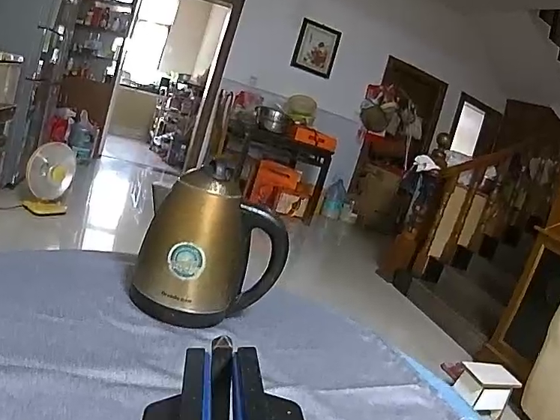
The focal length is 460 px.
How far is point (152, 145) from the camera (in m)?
4.75
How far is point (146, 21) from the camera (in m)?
4.25
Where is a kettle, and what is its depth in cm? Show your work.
Position in the image: (205, 253)
Edge pixels: (144, 312), (251, 206)
Size in the image = sqrt((251 - 144)^2 + (312 - 206)^2) = 151 px
Actual size: about 21.5 cm
Distance from the camera = focal length * actual size / size in the image = 460 * 21.5 / 151 = 65.5 cm
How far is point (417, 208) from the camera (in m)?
3.14
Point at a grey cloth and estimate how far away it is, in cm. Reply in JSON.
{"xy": [3, 388], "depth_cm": 40.4}
